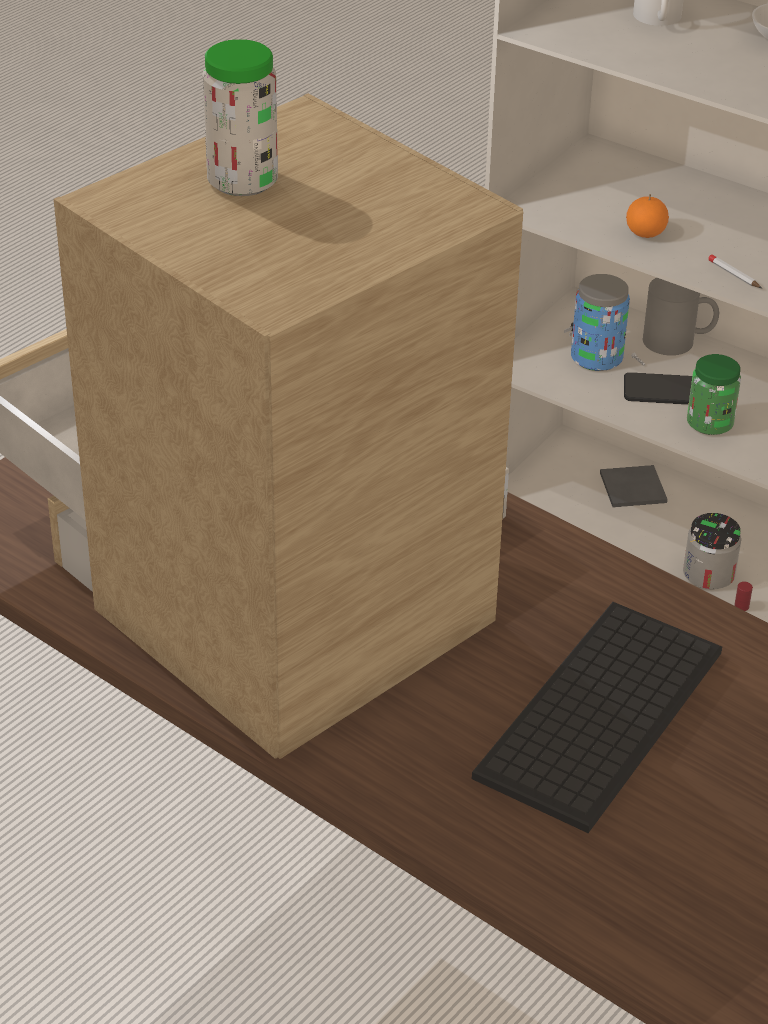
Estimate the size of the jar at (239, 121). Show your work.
Physical size ≈ 14.0 cm
Edges: (238, 39), (241, 195)
Apparent size = √((241 - 238)² + (195 - 39)²) = 156 px
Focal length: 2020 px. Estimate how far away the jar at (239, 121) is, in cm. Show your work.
Depth = focal length · physical size / apparent size = 2020 · 14.0 / 156 = 181.3 cm
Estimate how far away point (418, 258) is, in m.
1.795
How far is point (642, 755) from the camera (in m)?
2.015
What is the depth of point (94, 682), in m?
3.226
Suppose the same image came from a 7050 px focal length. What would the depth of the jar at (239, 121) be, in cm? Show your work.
Depth = focal length · physical size / apparent size = 7050 · 14.0 / 156 = 632.7 cm
